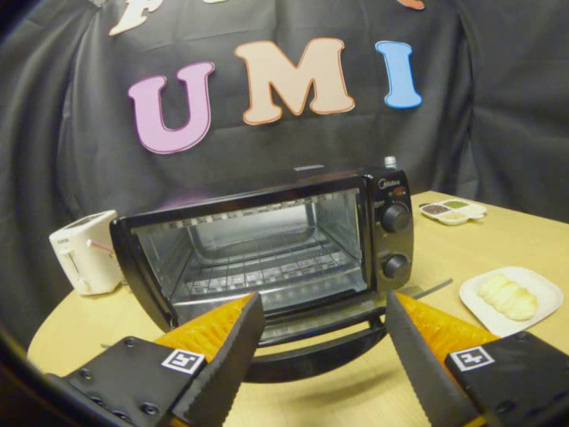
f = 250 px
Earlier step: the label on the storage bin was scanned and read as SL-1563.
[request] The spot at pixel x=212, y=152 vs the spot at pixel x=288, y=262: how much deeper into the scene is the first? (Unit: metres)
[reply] 0.320
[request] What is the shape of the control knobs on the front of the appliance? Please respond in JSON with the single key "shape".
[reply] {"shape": "round"}
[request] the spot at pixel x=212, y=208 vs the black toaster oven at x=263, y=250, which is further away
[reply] black toaster oven at x=263, y=250
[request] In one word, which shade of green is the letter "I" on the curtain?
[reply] Blue
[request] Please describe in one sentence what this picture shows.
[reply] The picture shows a black toaster oven on a light wooden table between two gripper jaws, with a white appliance, a plate of pale food and a sectioned dish nearby, and colourful letters on a dark curtain behind.
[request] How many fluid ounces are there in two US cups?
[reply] There are 16 US fluid ounces in two US cups.
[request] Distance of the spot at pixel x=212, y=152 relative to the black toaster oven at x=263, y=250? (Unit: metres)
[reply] 0.423
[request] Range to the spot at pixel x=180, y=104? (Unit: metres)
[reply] 0.651
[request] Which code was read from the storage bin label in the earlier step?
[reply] The code read from the storage bin label was SL-1563.
